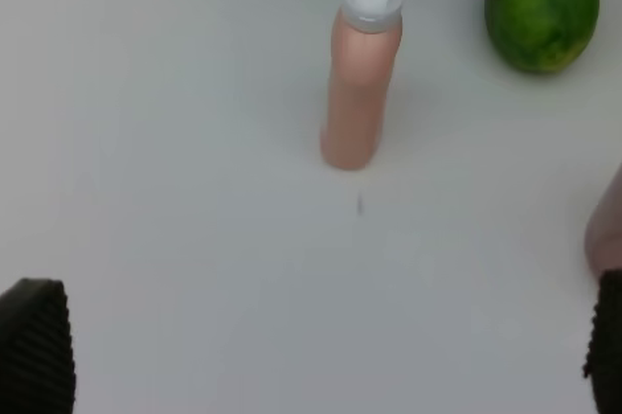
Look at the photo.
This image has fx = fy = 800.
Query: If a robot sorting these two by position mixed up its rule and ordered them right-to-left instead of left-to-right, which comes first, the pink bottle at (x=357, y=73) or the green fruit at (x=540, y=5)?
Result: the green fruit
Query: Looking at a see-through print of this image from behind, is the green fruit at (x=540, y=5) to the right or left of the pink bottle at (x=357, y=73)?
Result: left
